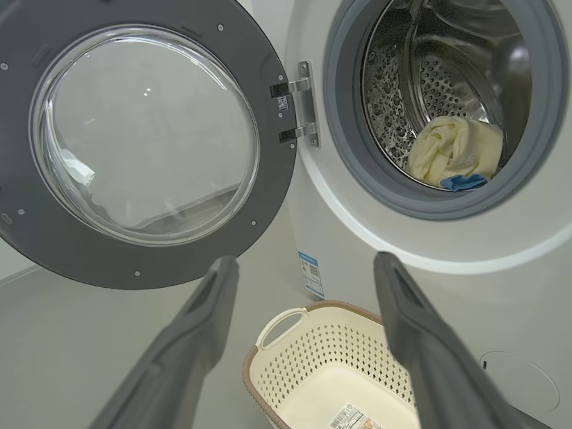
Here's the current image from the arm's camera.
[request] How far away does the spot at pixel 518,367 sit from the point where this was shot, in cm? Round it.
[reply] 43 centimetres, roughly.
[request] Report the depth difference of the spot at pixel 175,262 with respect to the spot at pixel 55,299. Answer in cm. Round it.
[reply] About -48 centimetres.
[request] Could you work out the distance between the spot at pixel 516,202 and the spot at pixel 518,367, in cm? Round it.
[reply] Looks like 23 centimetres.
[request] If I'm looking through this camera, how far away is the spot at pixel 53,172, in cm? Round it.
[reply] It's 43 centimetres away.
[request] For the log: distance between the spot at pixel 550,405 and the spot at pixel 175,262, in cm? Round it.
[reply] Roughly 56 centimetres.
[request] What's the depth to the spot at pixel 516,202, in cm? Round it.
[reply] Looks like 37 centimetres.
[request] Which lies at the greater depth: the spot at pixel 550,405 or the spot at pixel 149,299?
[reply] The spot at pixel 149,299, it's more distant.
